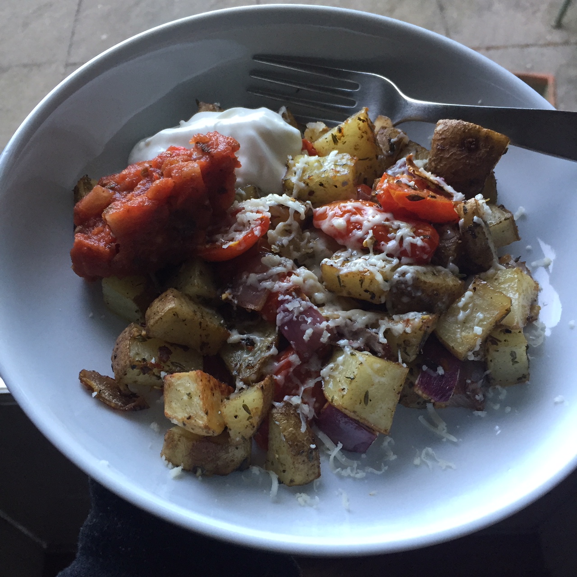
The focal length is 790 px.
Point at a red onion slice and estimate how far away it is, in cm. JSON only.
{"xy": [344, 430], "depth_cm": 27.2}
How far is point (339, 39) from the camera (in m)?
0.33
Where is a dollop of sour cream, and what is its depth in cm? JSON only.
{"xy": [247, 133], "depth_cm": 31.3}
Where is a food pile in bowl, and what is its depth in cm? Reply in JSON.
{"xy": [303, 282], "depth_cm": 28.0}
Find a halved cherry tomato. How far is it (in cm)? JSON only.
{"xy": [376, 230], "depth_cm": 28.2}
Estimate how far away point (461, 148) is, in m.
0.29
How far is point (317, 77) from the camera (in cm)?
33.6
